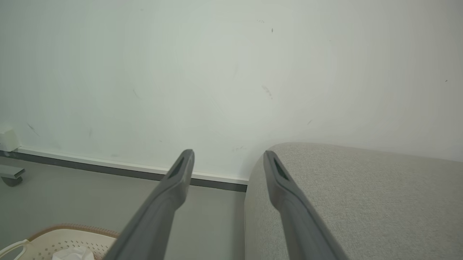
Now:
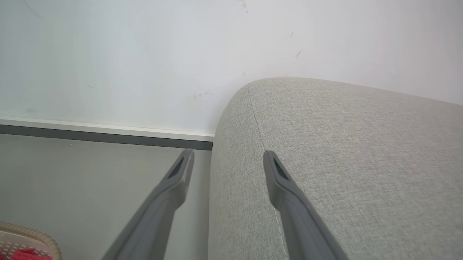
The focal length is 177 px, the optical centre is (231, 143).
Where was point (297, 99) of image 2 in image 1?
[304, 161]
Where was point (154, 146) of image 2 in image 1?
[199, 186]
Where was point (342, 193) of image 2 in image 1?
[324, 216]
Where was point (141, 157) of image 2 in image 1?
[189, 194]
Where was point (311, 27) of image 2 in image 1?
[317, 105]
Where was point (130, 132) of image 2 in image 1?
hidden
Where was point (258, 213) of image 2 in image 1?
[281, 226]
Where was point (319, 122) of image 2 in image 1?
[317, 177]
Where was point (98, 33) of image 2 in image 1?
[176, 112]
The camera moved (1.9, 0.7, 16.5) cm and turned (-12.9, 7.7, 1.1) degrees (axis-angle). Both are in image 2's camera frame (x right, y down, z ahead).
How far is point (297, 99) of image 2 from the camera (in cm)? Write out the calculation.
Match in image 1: (304, 161)
Lens distortion: small
With the camera's turn undone = (304, 161) rotated by (12.9, -7.7, -1.1) degrees = (278, 120)
Shift in y = 120 - 99 = 21 px
Pixels from centre = 120 - 143 = -23 px
Depth = (focal length * move down - pixels from centre * move ahead) / shift = (177 * 0.7 - (-23) * 16.5) / 21 = (123.9 - (-379.5)) / 21 = 503.4 / 21 = 24.0 cm
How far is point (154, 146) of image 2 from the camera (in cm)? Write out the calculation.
Match in image 1: (199, 186)
Lens distortion: small
With the camera's turn undone = (199, 186) rotated by (12.9, -7.7, -1.1) degrees = (175, 147)
Shift in x = 175 - 154 = 21 px
Pixels from centre = 175 - 231 = -56 px
Depth = (focal length * move right - pixels from centre * move ahead) / shift = (177 * 1.9 - (-56) * 16.5) / 21 = (336.3 - (-924)) / 21 = 1260.3 / 21 = 60.0 cm
